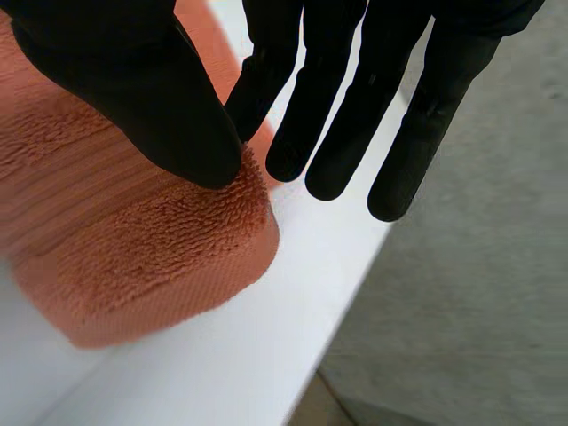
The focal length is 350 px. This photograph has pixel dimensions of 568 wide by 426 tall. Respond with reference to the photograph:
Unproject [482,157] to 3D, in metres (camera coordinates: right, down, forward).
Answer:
(0.373, -0.098, 0.644)

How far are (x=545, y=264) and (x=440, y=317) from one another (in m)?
0.276

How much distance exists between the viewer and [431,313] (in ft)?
2.872

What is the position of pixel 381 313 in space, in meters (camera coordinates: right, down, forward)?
(0.276, 0.286, 0.963)

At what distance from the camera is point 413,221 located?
78.0 centimetres

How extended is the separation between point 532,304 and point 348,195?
1.966 ft

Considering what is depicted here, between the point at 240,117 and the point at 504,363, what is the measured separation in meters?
0.983

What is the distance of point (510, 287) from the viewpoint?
738 millimetres

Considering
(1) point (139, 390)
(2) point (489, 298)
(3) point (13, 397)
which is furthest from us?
(2) point (489, 298)

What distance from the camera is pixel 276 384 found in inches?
10.31

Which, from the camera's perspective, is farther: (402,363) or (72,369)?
(402,363)

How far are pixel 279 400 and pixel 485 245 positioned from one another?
63.2 centimetres

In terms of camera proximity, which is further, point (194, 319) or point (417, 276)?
point (417, 276)

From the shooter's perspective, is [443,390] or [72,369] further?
[443,390]

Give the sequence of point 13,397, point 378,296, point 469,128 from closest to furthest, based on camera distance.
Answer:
point 13,397 → point 469,128 → point 378,296

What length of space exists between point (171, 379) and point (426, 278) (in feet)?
2.471

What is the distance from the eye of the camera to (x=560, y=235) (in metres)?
0.639

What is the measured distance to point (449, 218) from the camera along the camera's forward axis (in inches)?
28.89

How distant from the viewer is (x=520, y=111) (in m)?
0.581

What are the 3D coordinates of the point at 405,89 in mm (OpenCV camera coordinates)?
(233, -227, 653)

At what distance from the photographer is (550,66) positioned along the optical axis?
1.751ft

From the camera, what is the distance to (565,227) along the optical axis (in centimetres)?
62.9

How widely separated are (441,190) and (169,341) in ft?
2.135
